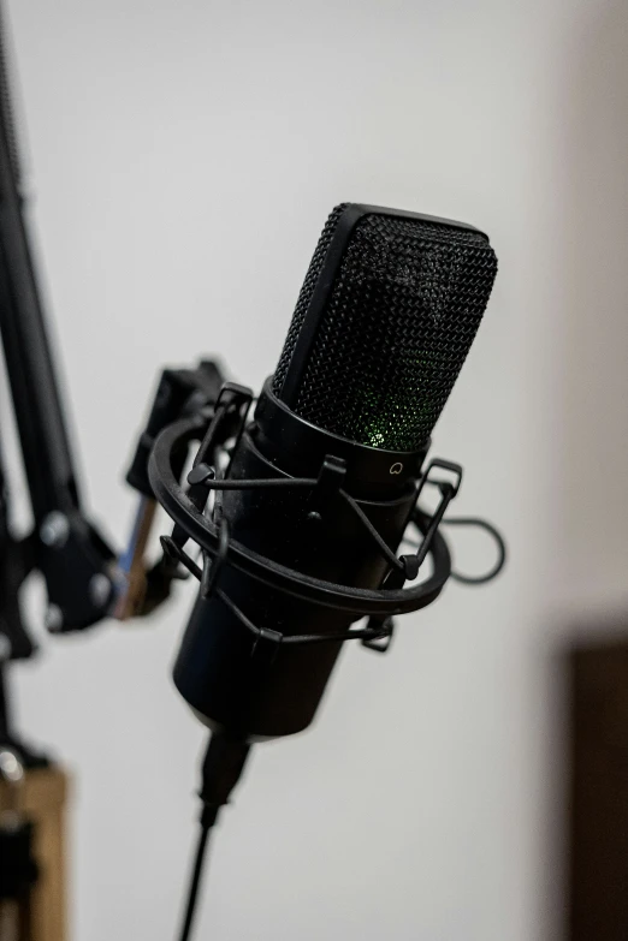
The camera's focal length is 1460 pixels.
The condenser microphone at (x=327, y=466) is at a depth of 41.5 cm.
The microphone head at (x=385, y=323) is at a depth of 41.3 cm.
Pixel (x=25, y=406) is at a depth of 57.7 cm.
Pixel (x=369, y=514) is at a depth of 43.7 cm.
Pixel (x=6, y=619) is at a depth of 59.6 cm.
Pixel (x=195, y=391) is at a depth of 51.7 cm.
